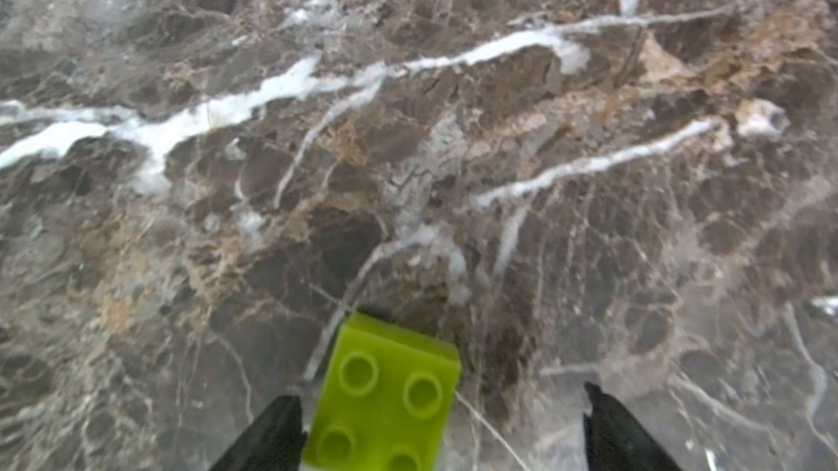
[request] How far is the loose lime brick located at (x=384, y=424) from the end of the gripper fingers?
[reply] Around 1.5 centimetres, I'd say.
